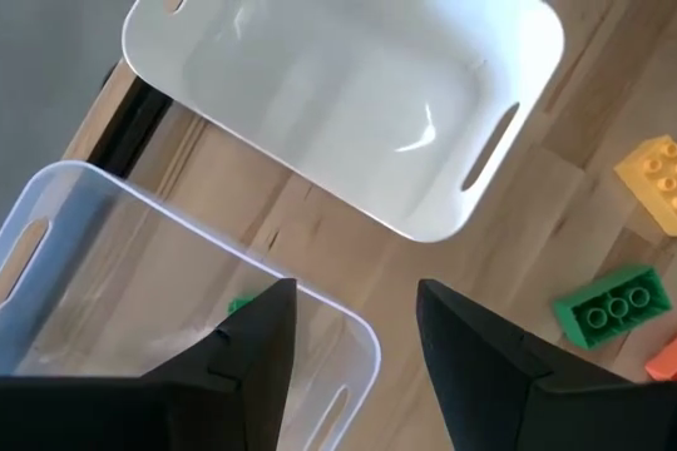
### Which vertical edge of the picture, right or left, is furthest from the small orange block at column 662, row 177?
left

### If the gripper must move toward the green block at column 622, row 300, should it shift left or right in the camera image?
right

